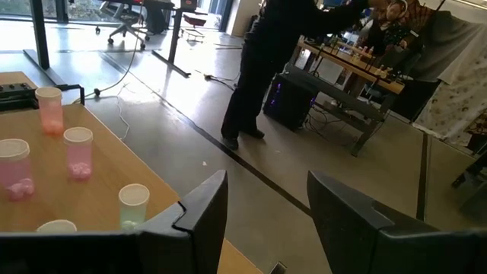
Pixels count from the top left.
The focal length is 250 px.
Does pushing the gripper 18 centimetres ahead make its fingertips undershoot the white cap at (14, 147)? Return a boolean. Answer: false
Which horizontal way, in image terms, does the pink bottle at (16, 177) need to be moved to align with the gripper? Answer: right
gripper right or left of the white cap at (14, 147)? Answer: right
